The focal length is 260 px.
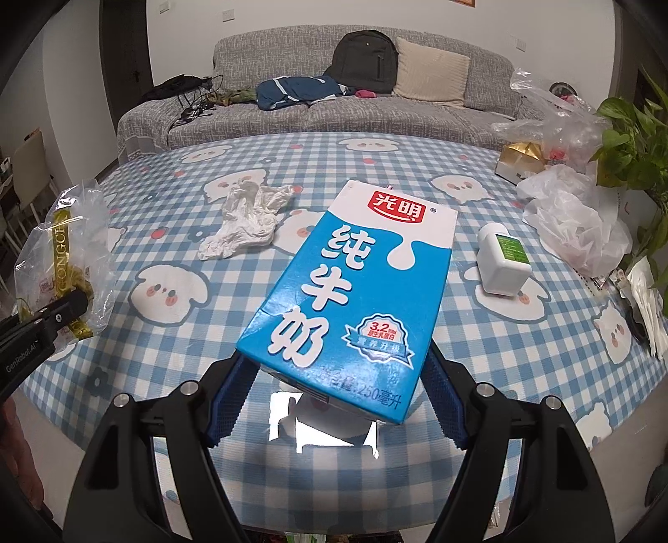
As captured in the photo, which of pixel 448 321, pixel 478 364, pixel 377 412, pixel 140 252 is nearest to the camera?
pixel 377 412

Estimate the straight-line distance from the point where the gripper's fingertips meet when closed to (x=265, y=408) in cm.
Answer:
7.6

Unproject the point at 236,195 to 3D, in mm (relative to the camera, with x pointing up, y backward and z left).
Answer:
(85, -261, 115)

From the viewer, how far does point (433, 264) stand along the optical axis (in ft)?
0.342

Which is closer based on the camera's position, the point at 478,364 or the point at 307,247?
the point at 307,247

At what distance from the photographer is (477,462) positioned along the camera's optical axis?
44 millimetres

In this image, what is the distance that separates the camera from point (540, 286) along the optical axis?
21.9 centimetres

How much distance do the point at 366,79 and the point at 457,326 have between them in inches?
52.30

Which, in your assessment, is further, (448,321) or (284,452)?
(448,321)

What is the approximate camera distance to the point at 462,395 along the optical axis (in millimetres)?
70

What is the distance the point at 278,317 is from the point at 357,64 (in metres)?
1.435

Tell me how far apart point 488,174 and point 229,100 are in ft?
4.110

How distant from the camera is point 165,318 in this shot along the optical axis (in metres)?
0.188

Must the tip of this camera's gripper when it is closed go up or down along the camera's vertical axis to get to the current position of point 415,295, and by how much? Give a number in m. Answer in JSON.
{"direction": "up", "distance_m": 0.028}

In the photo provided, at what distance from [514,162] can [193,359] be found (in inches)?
21.14

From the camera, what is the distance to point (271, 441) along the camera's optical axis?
133 mm

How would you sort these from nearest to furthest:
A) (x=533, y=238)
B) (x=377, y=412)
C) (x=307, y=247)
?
(x=377, y=412) → (x=307, y=247) → (x=533, y=238)

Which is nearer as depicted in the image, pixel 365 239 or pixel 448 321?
pixel 365 239

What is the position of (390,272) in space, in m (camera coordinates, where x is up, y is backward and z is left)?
(0.000, -0.102, -0.020)

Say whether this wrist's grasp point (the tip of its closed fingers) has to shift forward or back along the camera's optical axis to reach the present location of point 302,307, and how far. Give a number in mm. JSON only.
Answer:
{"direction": "back", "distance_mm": 36}

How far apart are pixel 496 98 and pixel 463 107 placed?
346 mm

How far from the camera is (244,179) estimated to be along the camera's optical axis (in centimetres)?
34.8

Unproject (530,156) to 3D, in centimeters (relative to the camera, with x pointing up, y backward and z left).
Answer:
(20.1, -32.5, -33.3)

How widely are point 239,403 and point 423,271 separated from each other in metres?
0.091

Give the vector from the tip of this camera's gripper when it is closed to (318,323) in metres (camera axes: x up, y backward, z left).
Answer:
(0.019, 0.040, 0.009)

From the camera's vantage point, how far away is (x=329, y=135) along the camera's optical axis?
1.560 ft

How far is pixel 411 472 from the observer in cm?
12.0
